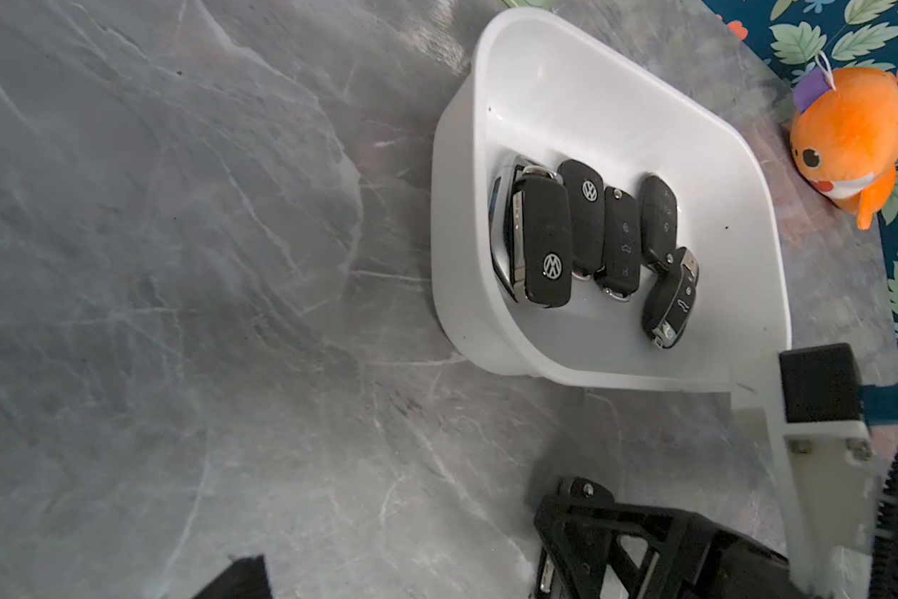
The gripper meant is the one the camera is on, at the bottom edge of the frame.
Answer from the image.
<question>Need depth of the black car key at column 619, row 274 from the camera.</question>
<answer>~29.0 centimetres</answer>
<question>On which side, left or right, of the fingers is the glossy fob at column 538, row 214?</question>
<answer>right</answer>
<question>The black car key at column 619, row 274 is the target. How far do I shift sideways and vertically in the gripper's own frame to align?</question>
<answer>6.6 centimetres right, 2.6 centimetres down</answer>
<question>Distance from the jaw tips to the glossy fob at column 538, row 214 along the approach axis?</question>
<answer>~18.0 centimetres</answer>
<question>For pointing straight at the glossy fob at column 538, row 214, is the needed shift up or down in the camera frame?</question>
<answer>up</answer>
